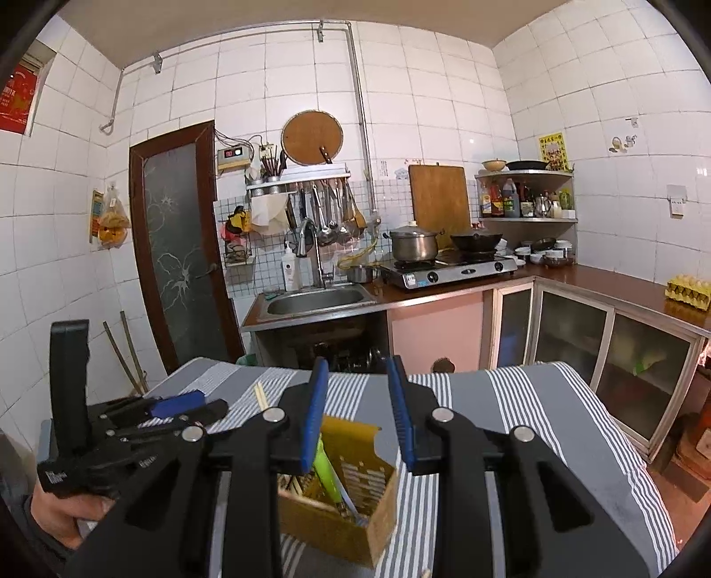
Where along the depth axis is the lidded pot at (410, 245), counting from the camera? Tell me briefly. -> Along the camera's viewing axis, the lidded pot at (410, 245) is 132.0 cm out.
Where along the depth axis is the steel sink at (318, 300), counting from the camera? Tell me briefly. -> Along the camera's viewing axis, the steel sink at (318, 300) is 132.1 cm out.
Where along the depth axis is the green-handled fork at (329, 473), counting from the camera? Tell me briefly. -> Along the camera's viewing axis, the green-handled fork at (329, 473) is 22.5 cm out.
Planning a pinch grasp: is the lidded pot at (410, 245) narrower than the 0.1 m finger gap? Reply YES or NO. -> NO
